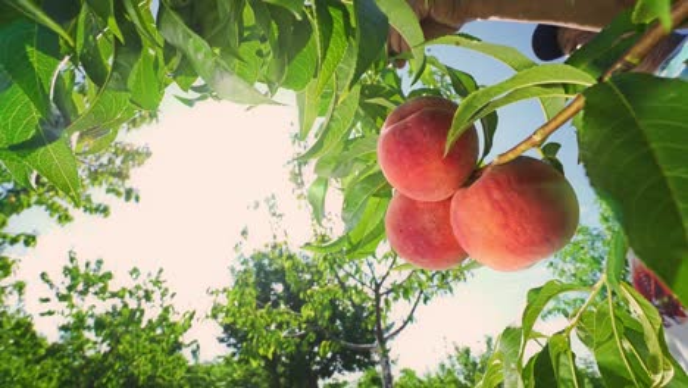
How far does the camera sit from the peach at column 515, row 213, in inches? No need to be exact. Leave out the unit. 15
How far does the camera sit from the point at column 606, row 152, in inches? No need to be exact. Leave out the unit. 10
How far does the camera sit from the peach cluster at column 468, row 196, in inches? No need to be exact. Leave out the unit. 16
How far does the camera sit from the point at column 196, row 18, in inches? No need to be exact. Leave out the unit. 14
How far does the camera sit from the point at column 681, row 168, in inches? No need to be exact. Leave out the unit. 9
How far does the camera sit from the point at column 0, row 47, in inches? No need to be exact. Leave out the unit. 12
